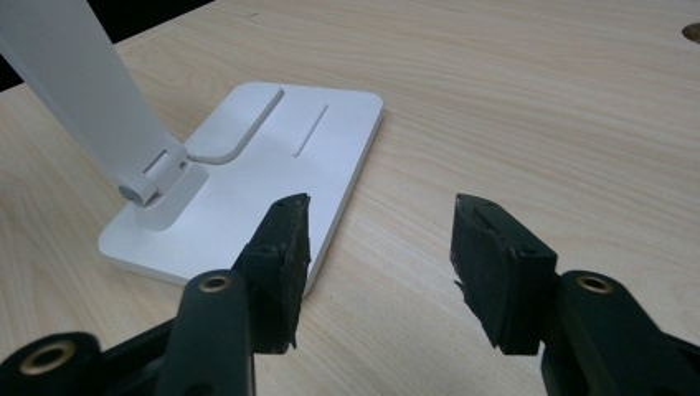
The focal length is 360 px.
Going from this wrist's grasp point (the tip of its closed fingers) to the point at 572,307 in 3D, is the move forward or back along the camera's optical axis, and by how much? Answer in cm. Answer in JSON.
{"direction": "back", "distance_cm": 5.1}

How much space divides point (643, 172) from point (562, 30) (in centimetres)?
18.2

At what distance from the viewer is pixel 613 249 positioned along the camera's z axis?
0.17 meters

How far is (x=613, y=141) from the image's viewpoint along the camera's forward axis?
0.21m

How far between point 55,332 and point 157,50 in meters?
0.34

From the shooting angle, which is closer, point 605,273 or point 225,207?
point 605,273

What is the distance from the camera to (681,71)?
251mm

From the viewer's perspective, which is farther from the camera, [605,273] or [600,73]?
[600,73]

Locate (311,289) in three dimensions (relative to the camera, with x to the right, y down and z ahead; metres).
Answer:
(-0.018, 0.044, 0.172)

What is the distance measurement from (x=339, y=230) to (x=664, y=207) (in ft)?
0.54

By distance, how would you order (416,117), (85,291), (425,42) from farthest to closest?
(425,42), (416,117), (85,291)

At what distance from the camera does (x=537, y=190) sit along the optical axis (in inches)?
7.69

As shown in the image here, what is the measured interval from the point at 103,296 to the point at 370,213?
0.484ft

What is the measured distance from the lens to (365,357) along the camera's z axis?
0.484ft

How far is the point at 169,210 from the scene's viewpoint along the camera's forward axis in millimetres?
194

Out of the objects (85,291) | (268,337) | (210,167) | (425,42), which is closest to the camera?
(268,337)

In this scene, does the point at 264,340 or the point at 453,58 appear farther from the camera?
the point at 453,58

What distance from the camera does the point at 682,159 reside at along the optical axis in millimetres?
196

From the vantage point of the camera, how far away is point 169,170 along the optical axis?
0.632 ft

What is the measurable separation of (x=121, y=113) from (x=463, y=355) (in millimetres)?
186

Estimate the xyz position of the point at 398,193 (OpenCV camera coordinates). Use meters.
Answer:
(0.029, -0.003, 0.208)

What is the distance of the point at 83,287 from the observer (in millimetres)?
191

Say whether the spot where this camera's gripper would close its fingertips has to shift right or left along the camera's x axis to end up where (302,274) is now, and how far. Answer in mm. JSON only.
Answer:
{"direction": "left", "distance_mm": 20}

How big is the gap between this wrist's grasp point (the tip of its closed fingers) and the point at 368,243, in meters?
0.07

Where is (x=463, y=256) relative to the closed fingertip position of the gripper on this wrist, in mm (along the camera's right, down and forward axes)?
(21, 7, -19)

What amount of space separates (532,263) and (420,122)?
193 millimetres

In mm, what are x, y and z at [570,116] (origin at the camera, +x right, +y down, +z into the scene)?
(146, -54, 234)
